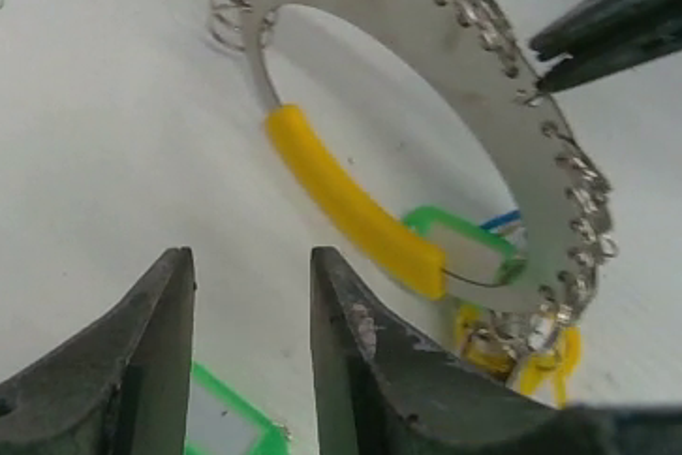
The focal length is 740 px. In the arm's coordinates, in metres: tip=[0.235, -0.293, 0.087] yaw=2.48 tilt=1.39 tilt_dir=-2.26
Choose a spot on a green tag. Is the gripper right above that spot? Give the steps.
Green tag: at (235, 446)
Going straight down, the gripper lands at: (222, 357)
Error right in the image ≈ 0.004 m
Error up in the image ≈ -0.025 m
Image right, in the arm's axes = (cos(yaw), sin(yaw)) = (cos(2.48), sin(2.48)) = (-0.789, 0.614)
Image up, in the arm's axes = (-sin(yaw), cos(yaw)) = (-0.614, -0.789)
Move = error right × image right + error up × image up = 0.004 × (-0.789, 0.614) + (-0.025) × (-0.614, -0.789) = (0.012, 0.022) m
New position = tip + move = (0.235, -0.293) + (0.012, 0.022) = (0.247, -0.271) m
Distance to move = √(0.012² + 0.022²) = 0.025 m
Lined up (within 0.02 m)? 0.025 ≥ 0.02, so no
